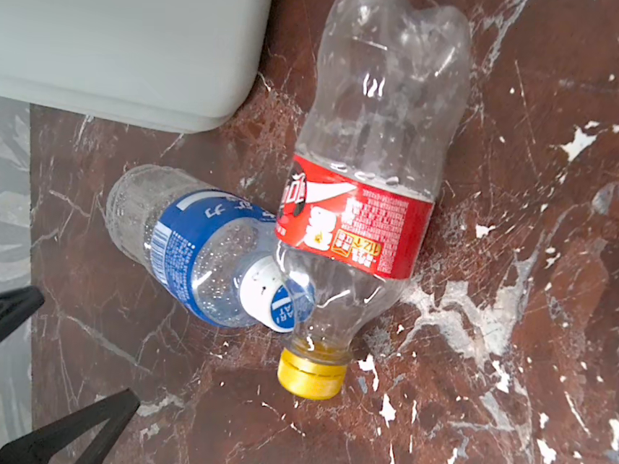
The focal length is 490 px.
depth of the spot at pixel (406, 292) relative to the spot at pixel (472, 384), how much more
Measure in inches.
Measured from the camera, the spot at pixel (406, 292) sits behind the spot at pixel (472, 384) by 1.4in.
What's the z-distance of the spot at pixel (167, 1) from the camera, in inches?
The spot at pixel (167, 1) sits 11.3in from the camera.
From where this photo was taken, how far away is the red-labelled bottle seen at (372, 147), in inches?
In this image, the depth of the red-labelled bottle seen at (372, 147) is roughly 7.3in.
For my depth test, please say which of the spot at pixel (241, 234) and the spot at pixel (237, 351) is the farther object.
Out of the spot at pixel (241, 234) and the spot at pixel (237, 351), the one further from the camera is the spot at pixel (237, 351).
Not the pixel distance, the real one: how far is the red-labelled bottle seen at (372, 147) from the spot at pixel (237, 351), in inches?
The vector from the red-labelled bottle seen at (372, 147) to the spot at pixel (237, 351) has a length of 7.7in.
